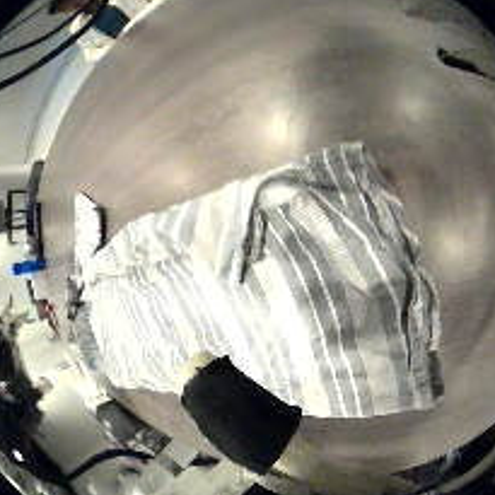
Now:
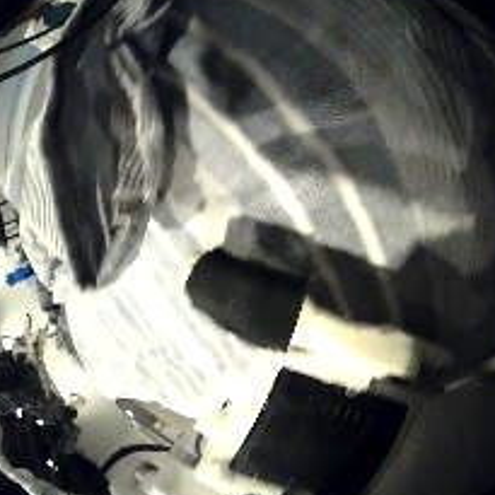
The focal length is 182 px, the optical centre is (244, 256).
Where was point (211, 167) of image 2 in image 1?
[270, 248]
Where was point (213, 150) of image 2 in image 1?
[272, 243]
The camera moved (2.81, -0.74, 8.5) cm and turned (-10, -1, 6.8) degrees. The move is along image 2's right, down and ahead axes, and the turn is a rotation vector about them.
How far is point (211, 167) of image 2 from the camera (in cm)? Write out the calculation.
Match in image 1: (270, 248)
Lens distortion: too large to triangulate
Estimated depth ≈ 4.5 cm
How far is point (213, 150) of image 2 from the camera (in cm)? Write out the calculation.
Match in image 1: (272, 243)
Lens distortion: too large to triangulate
Estimated depth ≈ 4.2 cm
